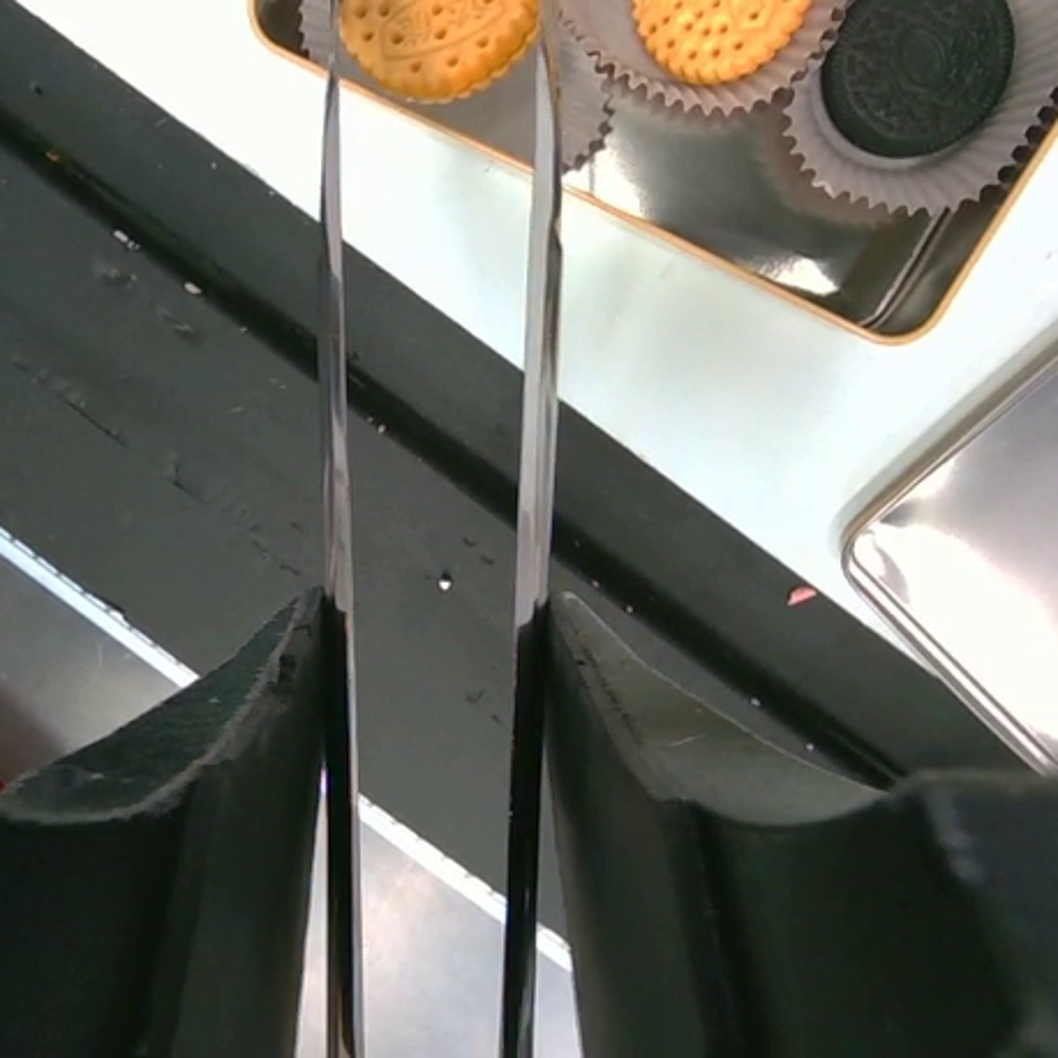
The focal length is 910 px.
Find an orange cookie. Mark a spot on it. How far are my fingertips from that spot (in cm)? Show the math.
Where the fingertips would meet: at (437, 612), depth ≈ 14.9 cm
Orange cookie: at (437, 19), depth ≈ 22.5 cm
Ahead = object depth - fingertip depth = 22.5 - 14.9 = 7.6 cm
Right of the fingertips ≈ -0.1 cm
Down from the fingertips ≈ -14.0 cm
Straight-line distance = √(ahead² + right² + down²) = √(7.6² + (-0.1)² + (-14.0)²) = 15.9 cm
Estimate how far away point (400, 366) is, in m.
0.30
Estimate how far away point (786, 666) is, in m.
0.30
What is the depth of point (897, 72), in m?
0.23
